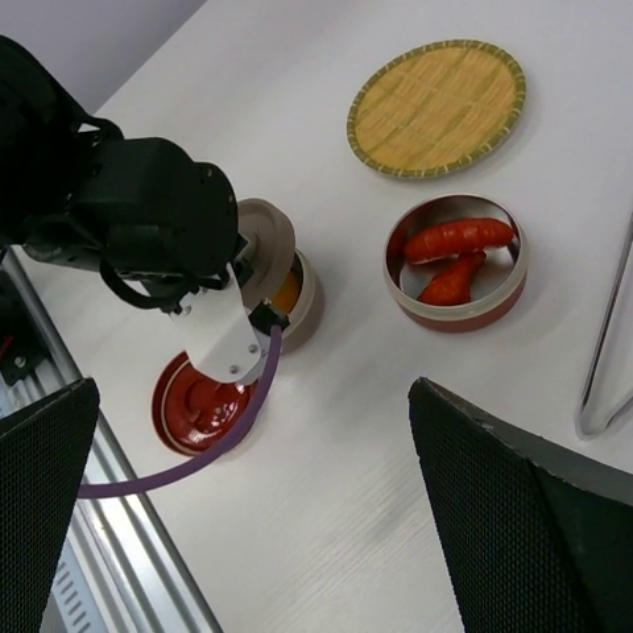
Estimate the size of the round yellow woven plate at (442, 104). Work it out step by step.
Actual size ≈ 17.7 cm
Edges: (348, 138), (524, 80)
Size in the image = √((524 - 348)² + (138 - 80)²) = 185 px
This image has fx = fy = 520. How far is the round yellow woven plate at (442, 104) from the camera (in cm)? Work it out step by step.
Distance = focal length × actual size / size in the image = 520 × 17.7 / 185 = 49.8 cm
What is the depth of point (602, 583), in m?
0.067
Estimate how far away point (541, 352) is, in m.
0.413
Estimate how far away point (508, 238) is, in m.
0.417
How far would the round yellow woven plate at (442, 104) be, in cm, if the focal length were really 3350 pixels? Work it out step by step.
Distance = focal length × actual size / size in the image = 3350 × 17.7 / 185 = 320.5 cm
